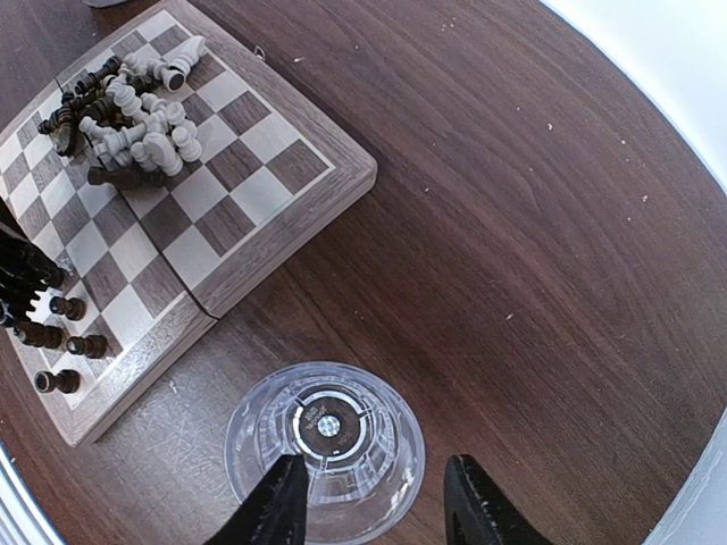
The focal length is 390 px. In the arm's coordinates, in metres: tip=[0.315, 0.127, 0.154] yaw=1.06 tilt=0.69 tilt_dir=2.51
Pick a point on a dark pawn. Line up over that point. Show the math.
Dark pawn: at (72, 307)
Spot straight below the gripper: (355, 420)
Offset right in the picture ≈ -0.184 m
Offset up in the picture ≈ 0.061 m
Picture right, in the arm's axes = (cos(yaw), sin(yaw)) = (cos(1.06), sin(1.06)) = (0.489, 0.872)
Picture up, in the arm's axes = (-sin(yaw), cos(yaw)) = (-0.872, 0.489)
Move = offset right * picture right + offset up * picture up = -0.184 * (0.489, 0.872) + 0.061 * (-0.872, 0.489) = (-0.143, -0.131) m
New position = tip + move = (0.315, 0.127) + (-0.143, -0.131) = (0.172, -0.004) m
Distance to move = sqrt((-0.143)^2 + (-0.131)^2) = 0.194 m
Lined up before the move (within 0.02 m)? 0.194 >= 0.02, so no
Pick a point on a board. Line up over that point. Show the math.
Board: at (160, 260)
Spot straight below the gripper: (355, 420)
Offset right in the picture ≈ -0.123 m
Offset up in the picture ≈ 0.094 m
Picture right, in the arm's axes = (cos(yaw), sin(yaw)) = (cos(1.06), sin(1.06)) = (0.489, 0.872)
Picture up, in the arm's axes = (-sin(yaw), cos(yaw)) = (-0.872, 0.489)
Move = offset right * picture right + offset up * picture up = -0.123 * (0.489, 0.872) + 0.094 * (-0.872, 0.489) = (-0.142, -0.061) m
New position = tip + move = (0.315, 0.127) + (-0.142, -0.061) = (0.173, 0.066) m
Distance to move = sqrt((-0.142)^2 + (-0.061)^2) = 0.155 m
Lined up before the move (within 0.02 m)? 0.155 >= 0.02, so no
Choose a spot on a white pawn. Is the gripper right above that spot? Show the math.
White pawn: at (190, 148)
Spot straight below the gripper: (355, 420)
Offset right in the picture ≈ -0.108 m
Offset up in the picture ≈ 0.166 m
Picture right, in the arm's axes = (cos(yaw), sin(yaw)) = (cos(1.06), sin(1.06)) = (0.489, 0.872)
Picture up, in the arm's axes = (-sin(yaw), cos(yaw)) = (-0.872, 0.489)
Move = offset right * picture right + offset up * picture up = -0.108 * (0.489, 0.872) + 0.166 * (-0.872, 0.489) = (-0.198, -0.013) m
New position = tip + move = (0.315, 0.127) + (-0.198, -0.013) = (0.117, 0.114) m
Distance to move = sqrt((-0.198)^2 + (-0.013)^2) = 0.198 m
Lined up (within 0.02 m)? 0.198 >= 0.02, so no
